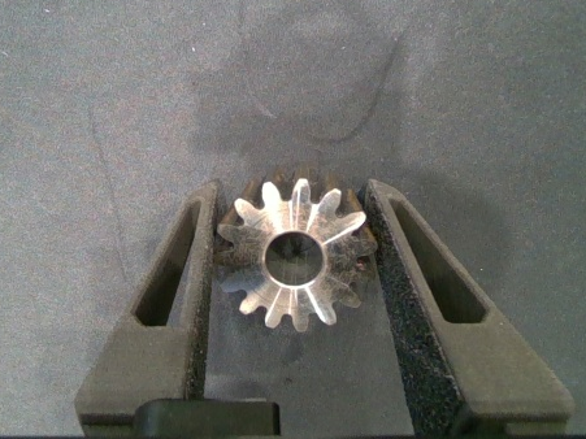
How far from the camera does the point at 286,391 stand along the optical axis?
5.88 inches

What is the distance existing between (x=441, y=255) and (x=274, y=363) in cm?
7.7

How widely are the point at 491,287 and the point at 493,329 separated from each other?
63 millimetres

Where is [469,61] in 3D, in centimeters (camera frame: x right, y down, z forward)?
(4.6, -4.2, 11.6)

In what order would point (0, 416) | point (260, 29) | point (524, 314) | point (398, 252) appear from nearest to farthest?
point (398, 252) → point (260, 29) → point (524, 314) → point (0, 416)

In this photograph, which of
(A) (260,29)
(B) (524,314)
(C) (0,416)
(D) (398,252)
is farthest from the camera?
(C) (0,416)

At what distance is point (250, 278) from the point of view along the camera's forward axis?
111 millimetres

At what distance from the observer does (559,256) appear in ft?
0.431

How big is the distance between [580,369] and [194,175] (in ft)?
0.446

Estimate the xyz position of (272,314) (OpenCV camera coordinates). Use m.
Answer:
(-0.006, 0.025, 0.112)

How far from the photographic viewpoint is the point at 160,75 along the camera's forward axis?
119mm

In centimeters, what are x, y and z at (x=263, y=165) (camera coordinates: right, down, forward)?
(-0.9, -1.6, 12.6)

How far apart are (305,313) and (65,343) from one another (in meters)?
0.096

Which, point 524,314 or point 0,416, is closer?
point 524,314

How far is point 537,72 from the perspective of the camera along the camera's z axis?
4.60 inches

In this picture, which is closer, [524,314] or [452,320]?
[452,320]

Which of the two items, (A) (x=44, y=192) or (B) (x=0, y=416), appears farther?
(B) (x=0, y=416)

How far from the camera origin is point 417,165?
12.4 cm

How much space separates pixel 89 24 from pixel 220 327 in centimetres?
10.3

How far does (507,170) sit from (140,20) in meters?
0.112

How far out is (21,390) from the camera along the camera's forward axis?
0.507 ft

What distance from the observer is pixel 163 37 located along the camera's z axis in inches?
4.56

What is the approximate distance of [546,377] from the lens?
0.230 ft
